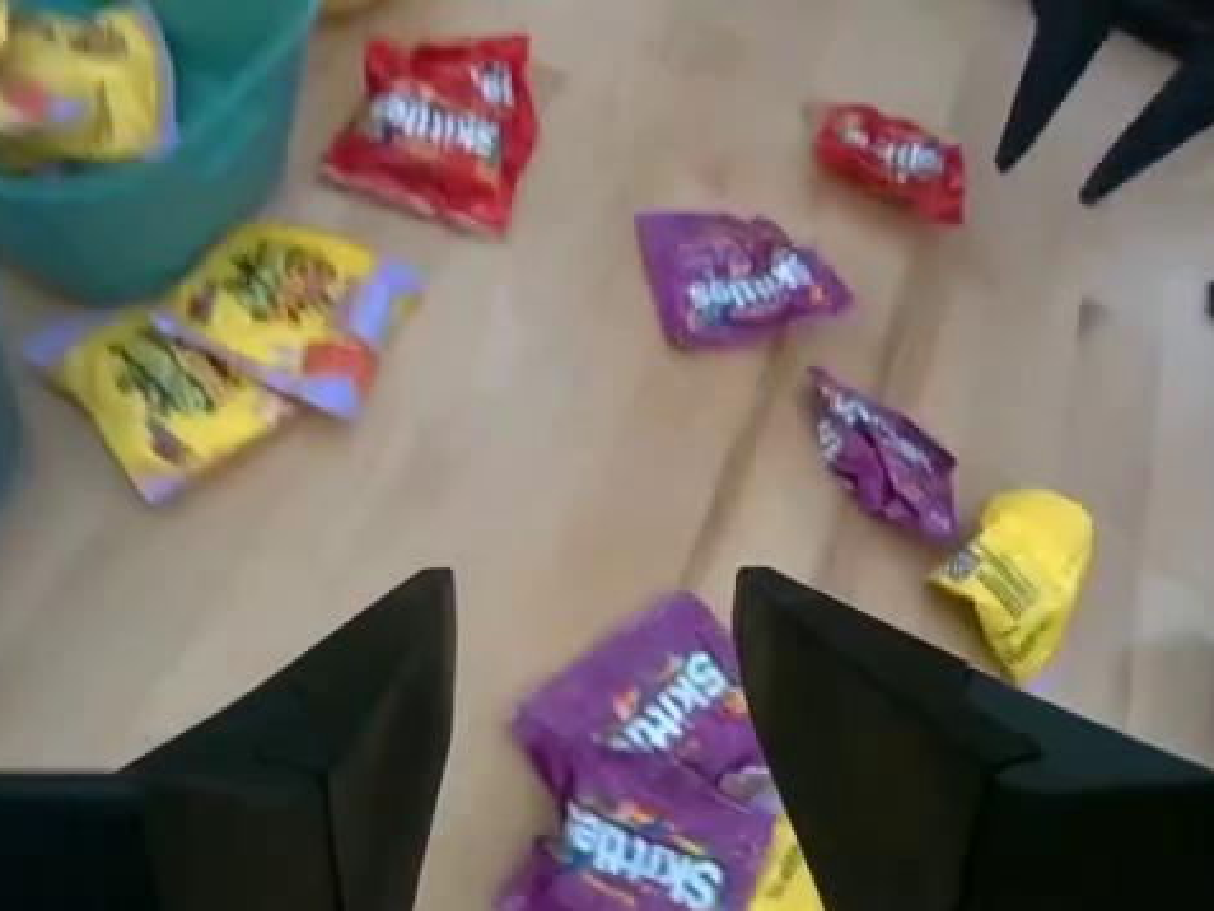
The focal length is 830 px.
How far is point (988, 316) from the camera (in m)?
0.40
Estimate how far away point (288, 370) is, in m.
0.29
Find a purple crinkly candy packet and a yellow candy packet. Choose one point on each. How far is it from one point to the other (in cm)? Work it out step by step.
Purple crinkly candy packet: pixel (645, 701), depth: about 27.7 cm
Yellow candy packet: pixel (1016, 571), depth: about 31.2 cm
Offset in the image plane: about 15.2 cm
Depth offset = 31.2 - 27.7 = 3.5 cm
Distance = sqrt(offset in the image plane^2 + depth offset^2) = sqrt(15.2^2 + 3.5^2) = 15.6 cm
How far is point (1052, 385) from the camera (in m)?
0.39
